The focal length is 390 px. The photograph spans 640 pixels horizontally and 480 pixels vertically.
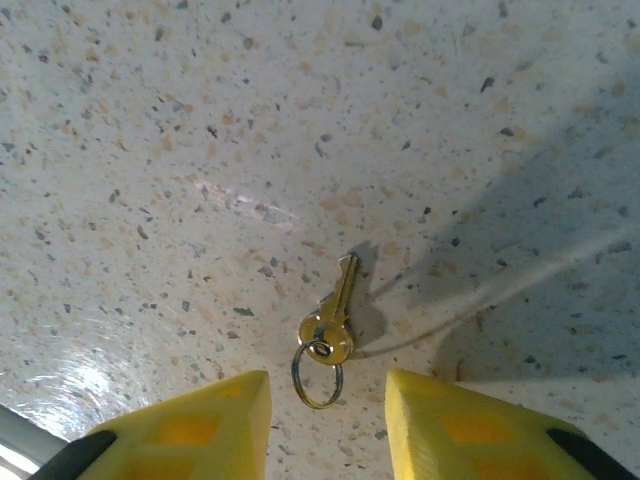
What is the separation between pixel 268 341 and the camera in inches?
4.07

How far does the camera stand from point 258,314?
10.1 centimetres

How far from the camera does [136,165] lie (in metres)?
0.096

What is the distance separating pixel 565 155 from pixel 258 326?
78 mm

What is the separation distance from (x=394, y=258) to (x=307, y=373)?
0.041m

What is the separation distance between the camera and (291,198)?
8.6 centimetres

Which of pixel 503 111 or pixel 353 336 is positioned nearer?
pixel 503 111

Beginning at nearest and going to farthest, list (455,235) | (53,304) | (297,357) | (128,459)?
(128,459)
(455,235)
(297,357)
(53,304)

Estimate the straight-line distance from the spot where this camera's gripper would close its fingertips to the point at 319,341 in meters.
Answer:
0.011

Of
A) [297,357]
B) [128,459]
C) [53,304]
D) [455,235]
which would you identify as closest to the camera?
[128,459]

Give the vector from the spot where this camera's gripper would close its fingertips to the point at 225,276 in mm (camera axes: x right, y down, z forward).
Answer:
(-26, -26, 7)

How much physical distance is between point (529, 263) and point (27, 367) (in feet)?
0.562

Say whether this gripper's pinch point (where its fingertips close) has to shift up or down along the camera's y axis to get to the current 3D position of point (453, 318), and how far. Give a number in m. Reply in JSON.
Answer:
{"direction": "up", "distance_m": 0.018}

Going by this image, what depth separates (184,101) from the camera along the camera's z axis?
0.282 ft

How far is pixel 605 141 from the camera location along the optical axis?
0.065 m

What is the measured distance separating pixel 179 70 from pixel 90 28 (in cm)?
2.4

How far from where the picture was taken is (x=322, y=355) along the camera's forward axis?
96 millimetres

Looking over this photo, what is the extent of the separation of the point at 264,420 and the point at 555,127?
0.268ft

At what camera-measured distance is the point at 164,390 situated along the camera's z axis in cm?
12.4

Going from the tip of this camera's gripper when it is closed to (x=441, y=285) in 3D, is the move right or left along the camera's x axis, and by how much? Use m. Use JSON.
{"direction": "right", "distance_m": 0.024}

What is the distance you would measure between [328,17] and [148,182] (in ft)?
0.189

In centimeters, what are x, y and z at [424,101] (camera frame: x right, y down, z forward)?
(1.9, -2.6, 7.1)

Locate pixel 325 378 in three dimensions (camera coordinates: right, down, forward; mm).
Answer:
(1, 35, 102)

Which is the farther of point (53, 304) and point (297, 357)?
point (53, 304)

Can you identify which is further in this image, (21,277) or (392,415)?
(21,277)

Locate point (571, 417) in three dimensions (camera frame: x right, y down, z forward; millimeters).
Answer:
(54, 38, 84)

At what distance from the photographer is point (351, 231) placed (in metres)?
0.085
